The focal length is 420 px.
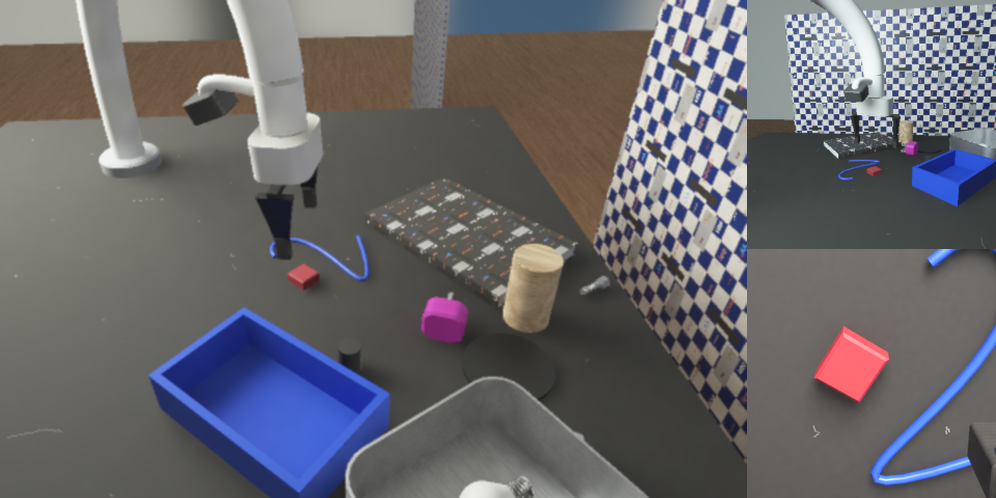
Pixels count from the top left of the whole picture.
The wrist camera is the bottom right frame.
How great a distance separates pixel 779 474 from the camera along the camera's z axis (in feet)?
0.763

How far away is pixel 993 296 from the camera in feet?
0.649

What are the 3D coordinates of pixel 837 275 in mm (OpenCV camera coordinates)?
(-16, -45, 192)

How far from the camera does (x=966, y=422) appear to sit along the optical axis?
0.223 m

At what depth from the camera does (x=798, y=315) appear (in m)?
0.198

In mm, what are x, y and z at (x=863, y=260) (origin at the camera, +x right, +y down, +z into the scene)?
(-4, -52, 190)

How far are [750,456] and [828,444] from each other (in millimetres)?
44

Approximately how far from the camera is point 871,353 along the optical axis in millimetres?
193

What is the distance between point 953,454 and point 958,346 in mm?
63

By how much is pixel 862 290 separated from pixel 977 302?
0.181ft

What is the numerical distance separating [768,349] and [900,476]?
10.0cm

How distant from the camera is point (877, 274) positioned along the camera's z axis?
19.2cm

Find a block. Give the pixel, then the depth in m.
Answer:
(851, 364), 0.195 m

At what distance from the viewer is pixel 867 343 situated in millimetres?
198

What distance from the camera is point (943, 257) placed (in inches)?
7.30
